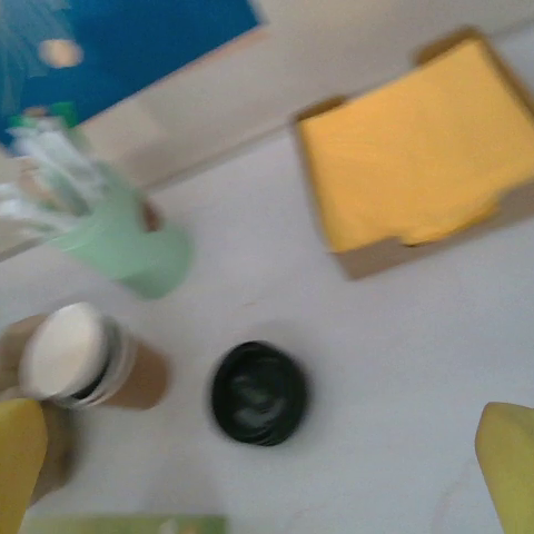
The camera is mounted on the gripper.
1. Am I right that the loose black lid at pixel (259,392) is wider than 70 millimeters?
yes
